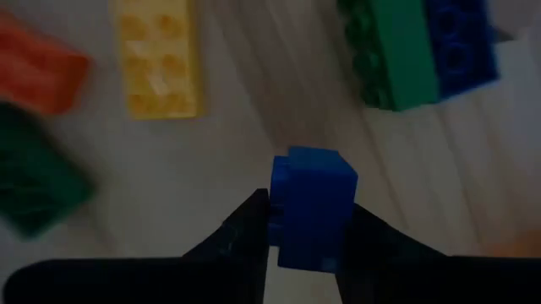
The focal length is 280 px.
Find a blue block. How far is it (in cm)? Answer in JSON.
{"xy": [459, 24], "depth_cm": 11.7}
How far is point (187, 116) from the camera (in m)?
0.129
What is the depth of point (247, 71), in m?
0.144
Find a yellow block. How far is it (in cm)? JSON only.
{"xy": [155, 22], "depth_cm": 12.0}
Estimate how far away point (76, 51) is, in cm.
14.1
